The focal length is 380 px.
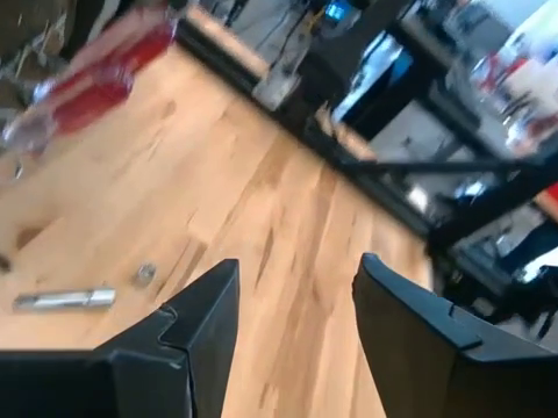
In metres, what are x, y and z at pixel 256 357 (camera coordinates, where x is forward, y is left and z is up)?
(0.371, 0.023, -0.147)

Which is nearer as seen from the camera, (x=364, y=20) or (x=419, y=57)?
(x=364, y=20)

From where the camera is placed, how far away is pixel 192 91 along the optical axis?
22.60 inches

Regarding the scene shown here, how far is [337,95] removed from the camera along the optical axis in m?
0.611

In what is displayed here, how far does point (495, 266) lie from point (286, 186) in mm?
499

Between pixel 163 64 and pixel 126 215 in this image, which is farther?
pixel 163 64

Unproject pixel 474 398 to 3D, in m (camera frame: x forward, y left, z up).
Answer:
(0.056, -0.029, -0.028)

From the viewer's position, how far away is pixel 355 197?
67.5 cm

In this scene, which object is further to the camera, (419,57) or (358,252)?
(419,57)

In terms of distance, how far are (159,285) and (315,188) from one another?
1.084 feet

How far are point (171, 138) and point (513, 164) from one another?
0.520 m

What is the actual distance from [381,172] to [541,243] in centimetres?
232.6

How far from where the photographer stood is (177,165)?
46.2 centimetres

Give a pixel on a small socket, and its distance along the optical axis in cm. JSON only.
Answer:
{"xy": [143, 275], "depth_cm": 35.0}

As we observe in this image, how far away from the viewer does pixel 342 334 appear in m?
0.460

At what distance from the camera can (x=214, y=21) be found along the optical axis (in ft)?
2.472

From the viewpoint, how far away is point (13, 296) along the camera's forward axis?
27.6 centimetres

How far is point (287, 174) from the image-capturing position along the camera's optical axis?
594 millimetres
